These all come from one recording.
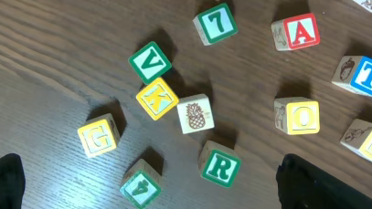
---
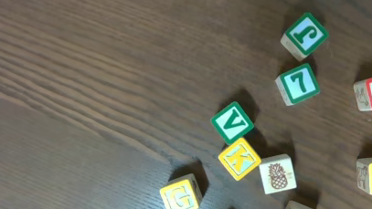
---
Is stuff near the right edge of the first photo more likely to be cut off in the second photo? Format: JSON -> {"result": "yes"}
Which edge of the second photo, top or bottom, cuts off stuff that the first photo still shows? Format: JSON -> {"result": "bottom"}
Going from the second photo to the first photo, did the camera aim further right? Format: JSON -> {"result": "yes"}
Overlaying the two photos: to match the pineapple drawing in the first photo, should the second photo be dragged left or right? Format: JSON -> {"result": "left"}
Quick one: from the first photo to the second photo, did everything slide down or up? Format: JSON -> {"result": "down"}
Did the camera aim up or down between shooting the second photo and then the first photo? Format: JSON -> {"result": "down"}
